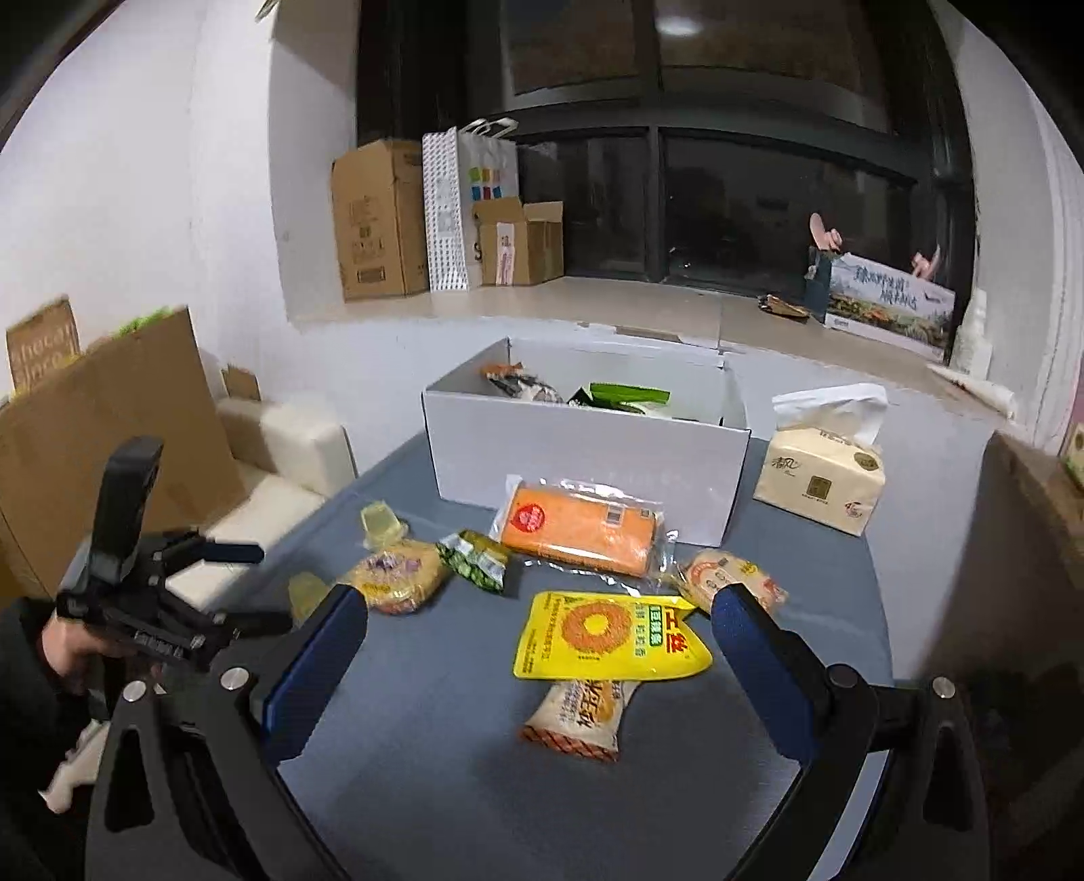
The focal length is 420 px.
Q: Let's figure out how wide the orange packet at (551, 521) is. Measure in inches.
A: 2.2 inches.
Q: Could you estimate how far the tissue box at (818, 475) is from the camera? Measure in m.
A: 0.341 meters.
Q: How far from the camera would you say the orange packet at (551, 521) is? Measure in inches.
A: 13.7 inches.
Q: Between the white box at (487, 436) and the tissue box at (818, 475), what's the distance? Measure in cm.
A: 32.5 centimeters.
